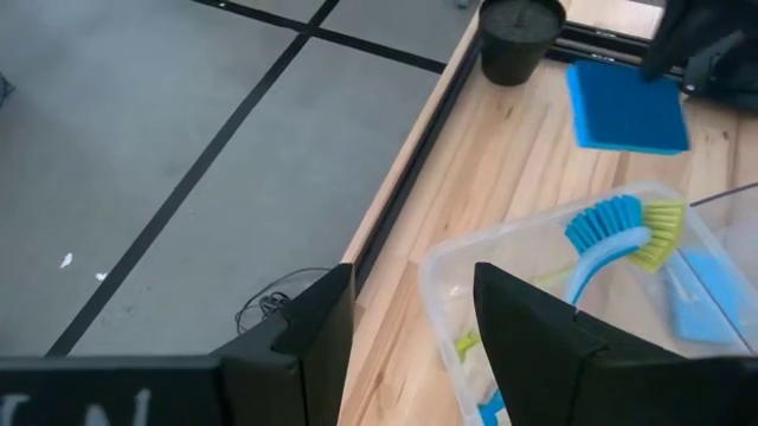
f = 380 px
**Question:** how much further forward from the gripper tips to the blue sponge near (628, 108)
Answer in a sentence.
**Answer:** Along the gripper's pointing direction, the blue sponge near (628, 108) lies ahead of the fingertips by 196 millimeters.

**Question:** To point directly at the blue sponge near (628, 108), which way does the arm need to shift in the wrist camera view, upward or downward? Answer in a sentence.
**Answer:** In the camera picture, the jaws need to travel toward the blue sponge near (628, 108) by going up.

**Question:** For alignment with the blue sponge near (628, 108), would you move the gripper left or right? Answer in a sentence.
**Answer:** Measured against the claw, the blue sponge near (628, 108) lies right.

